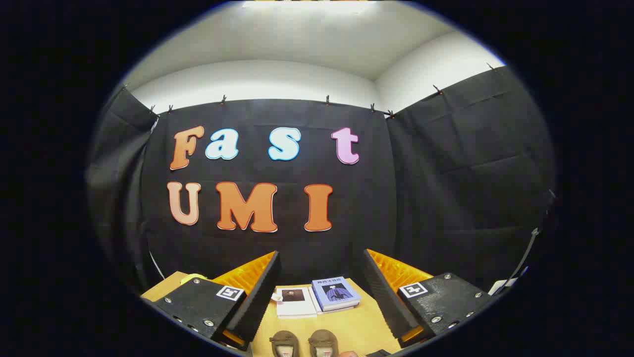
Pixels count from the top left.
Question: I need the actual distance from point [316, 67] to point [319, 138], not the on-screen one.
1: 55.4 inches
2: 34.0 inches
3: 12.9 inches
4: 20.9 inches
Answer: 1

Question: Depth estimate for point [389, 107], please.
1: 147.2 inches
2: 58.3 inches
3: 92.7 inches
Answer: 2

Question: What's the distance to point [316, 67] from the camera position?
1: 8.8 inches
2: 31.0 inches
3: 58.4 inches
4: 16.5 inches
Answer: 3

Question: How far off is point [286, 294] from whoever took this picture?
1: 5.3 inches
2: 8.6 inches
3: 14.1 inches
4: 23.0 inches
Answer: 4

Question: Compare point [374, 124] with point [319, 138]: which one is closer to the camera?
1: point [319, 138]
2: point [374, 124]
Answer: 1

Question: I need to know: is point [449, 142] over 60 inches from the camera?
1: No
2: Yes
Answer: 1

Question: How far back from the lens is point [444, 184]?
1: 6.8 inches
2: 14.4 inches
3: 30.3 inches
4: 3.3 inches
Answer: 3

